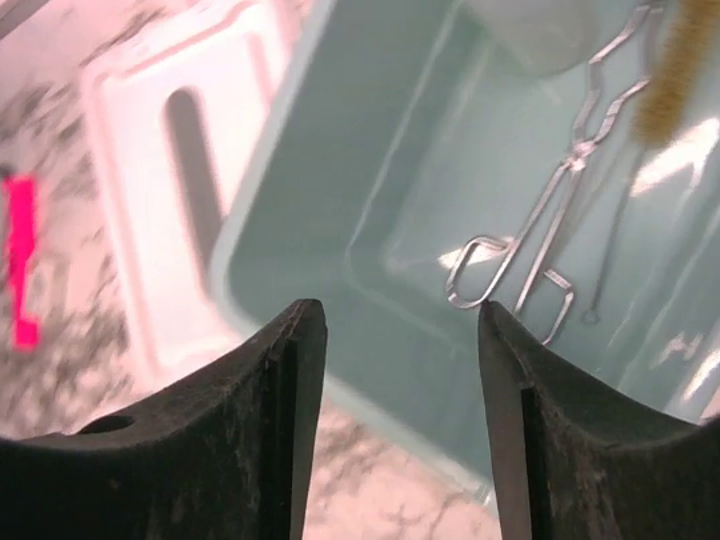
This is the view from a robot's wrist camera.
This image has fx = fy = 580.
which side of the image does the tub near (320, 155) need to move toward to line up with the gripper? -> Right
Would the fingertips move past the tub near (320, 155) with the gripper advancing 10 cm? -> No
